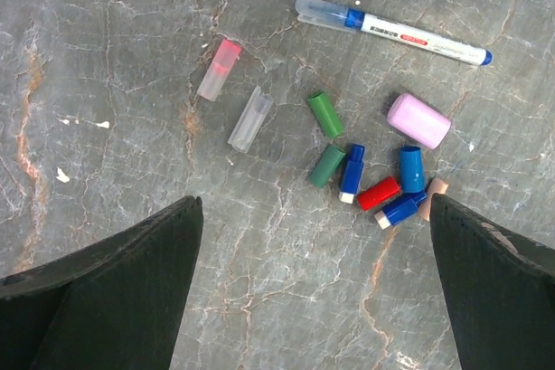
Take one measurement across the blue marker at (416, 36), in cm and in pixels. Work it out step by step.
True span ~ 13.4 cm
Edge pixels: (295, 6), (491, 56)
Span in the image = sqrt((491 - 295)**2 + (56 - 6)**2) = 202 px
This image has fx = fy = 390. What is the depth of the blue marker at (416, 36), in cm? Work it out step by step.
Depth = focal length * true span / span in the image = 390 * 13.4 / 202 = 25.9 cm
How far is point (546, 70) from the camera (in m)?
0.277
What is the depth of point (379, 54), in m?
0.263
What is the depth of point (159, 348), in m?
0.108
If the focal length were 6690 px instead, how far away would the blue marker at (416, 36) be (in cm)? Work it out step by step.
Depth = focal length * true span / span in the image = 6690 * 13.4 / 202 = 443.8 cm
